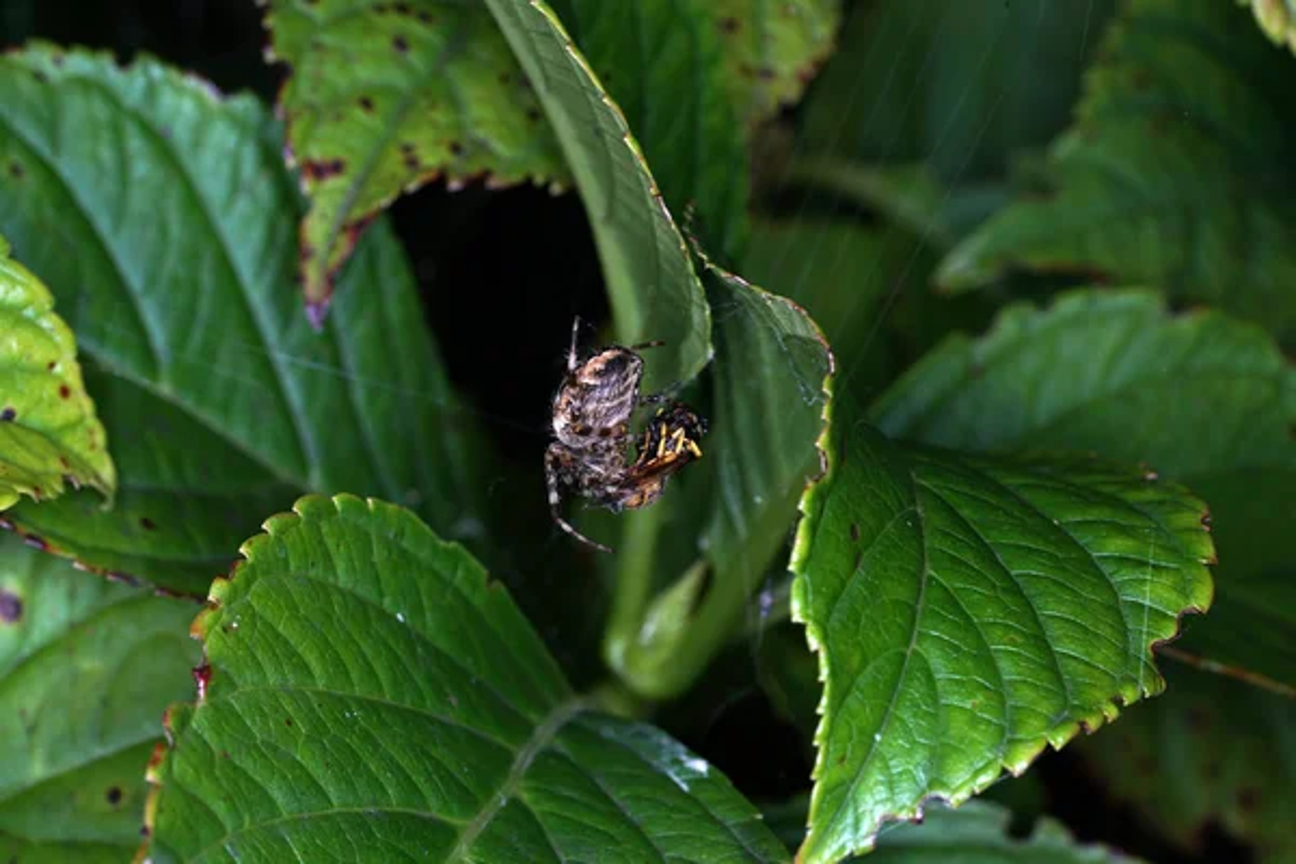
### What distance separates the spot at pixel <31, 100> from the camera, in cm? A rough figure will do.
approx. 22 centimetres

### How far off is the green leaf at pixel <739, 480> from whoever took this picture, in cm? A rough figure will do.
approx. 21 centimetres

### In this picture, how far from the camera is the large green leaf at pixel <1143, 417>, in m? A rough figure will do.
approx. 0.23 metres

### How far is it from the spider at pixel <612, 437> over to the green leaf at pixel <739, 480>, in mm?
approx. 16 millimetres

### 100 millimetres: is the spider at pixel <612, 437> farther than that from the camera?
yes

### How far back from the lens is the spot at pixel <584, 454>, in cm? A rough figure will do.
approx. 22 centimetres

